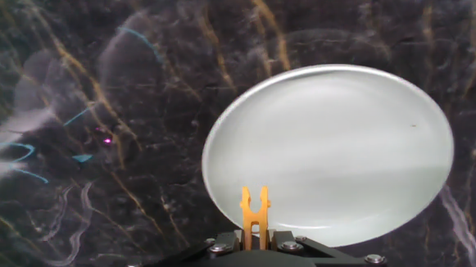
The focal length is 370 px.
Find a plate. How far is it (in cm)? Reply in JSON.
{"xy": [333, 135], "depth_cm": 30.9}
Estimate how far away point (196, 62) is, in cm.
27.3
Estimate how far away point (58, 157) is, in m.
0.33
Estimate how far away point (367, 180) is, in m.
0.34
